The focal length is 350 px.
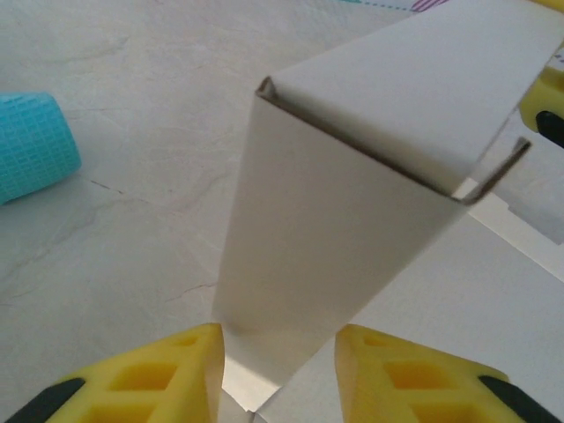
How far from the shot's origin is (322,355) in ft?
0.514

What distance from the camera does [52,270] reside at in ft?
0.481

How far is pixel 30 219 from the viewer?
15.7cm

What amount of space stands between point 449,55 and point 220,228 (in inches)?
5.43

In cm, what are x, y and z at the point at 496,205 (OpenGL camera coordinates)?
(16.3, 0.5, -25.4)

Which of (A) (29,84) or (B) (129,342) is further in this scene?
(A) (29,84)

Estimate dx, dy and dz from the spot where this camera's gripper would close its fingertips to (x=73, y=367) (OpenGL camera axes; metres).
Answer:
(-0.077, -0.023, -0.036)

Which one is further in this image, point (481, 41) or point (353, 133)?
point (481, 41)

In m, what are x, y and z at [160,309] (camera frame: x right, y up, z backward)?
(-0.050, -0.042, -0.149)

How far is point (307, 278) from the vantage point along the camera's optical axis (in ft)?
0.220

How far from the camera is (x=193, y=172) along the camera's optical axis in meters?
0.198

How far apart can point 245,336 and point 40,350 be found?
0.291ft

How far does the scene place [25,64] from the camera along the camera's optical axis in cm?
21.2

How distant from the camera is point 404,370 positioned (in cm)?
7.2

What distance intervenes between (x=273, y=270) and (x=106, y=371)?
0.038 meters

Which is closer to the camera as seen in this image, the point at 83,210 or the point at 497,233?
the point at 83,210

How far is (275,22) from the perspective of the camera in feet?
1.080

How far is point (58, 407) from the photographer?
0.186ft

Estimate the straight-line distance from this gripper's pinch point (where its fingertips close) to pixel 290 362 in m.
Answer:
0.007

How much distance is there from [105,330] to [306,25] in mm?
325

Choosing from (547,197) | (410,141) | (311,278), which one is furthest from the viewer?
(547,197)

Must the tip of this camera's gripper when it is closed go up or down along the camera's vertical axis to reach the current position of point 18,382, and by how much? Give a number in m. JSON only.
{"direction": "down", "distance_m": 0.025}

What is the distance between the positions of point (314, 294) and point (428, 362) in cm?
2.8

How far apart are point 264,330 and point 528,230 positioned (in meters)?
0.245

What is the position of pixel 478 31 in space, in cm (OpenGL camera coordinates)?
(4.4, 3.9, -7.4)

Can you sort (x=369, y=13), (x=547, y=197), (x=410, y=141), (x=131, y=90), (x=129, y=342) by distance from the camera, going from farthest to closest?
(x=369, y=13) > (x=547, y=197) > (x=131, y=90) > (x=129, y=342) > (x=410, y=141)

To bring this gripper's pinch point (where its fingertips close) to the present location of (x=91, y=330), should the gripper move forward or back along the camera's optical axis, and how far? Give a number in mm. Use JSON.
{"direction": "forward", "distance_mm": 45}
